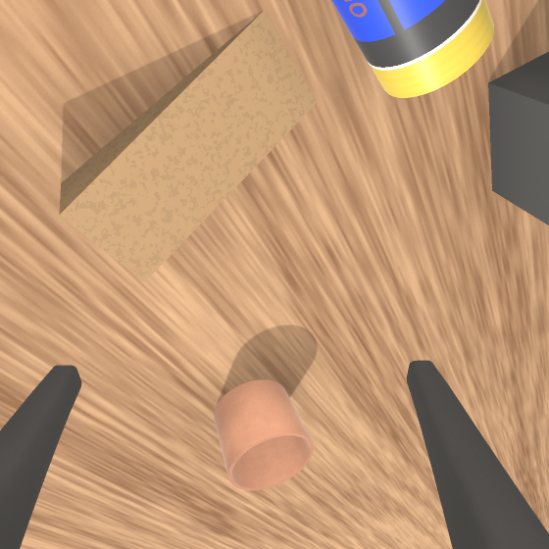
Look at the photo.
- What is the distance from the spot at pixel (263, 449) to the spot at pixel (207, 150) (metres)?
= 0.22
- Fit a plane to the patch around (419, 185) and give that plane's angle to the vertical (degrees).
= 90
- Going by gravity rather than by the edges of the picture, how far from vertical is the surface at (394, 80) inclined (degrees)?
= 20
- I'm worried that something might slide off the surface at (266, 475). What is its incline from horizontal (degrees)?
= 89
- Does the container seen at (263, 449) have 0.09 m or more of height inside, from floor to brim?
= Nope
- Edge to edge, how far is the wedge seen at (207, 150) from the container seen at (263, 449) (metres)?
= 0.13
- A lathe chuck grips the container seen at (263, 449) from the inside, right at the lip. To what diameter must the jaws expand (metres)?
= 0.05
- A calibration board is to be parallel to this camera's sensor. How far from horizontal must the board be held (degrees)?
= 41
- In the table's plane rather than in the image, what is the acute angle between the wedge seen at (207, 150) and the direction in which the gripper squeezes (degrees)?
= 33
